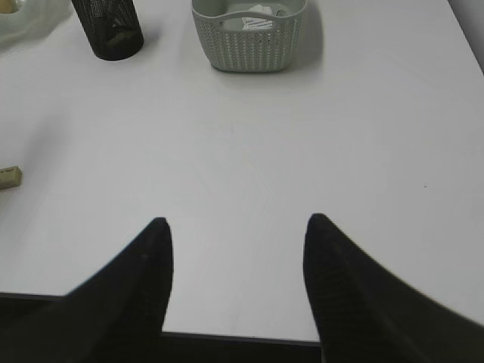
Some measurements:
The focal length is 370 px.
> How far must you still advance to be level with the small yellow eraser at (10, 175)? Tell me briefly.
Roughly 284 mm.
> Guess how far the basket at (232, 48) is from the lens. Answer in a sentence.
It's 483 mm away.
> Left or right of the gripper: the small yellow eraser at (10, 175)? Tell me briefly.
Left, judging by the image.
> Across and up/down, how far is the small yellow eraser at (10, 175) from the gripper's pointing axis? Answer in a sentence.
In the end effector's frame, pointing the fingers straight at the small yellow eraser at (10, 175) calls for a shift of 251 mm to the left and 108 mm down.
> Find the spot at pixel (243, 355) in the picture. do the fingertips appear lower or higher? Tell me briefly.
The fingertips are higher in the picture.
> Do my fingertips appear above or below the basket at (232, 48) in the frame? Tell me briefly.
The fingertips appear below the basket at (232, 48) in the frame.
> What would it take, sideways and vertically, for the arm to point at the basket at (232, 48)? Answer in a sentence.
That's 2 mm to the left and 14 mm up.
